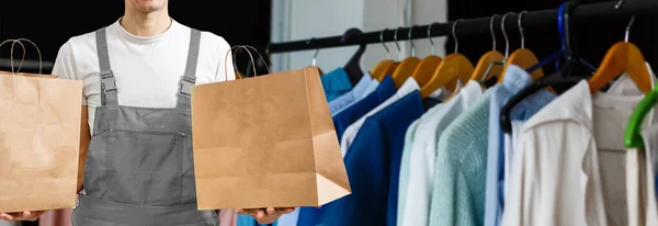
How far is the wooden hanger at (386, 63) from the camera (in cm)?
579.1
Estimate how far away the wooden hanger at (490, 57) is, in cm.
513.5
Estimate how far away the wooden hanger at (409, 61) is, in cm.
562.7
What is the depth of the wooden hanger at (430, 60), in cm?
554.3
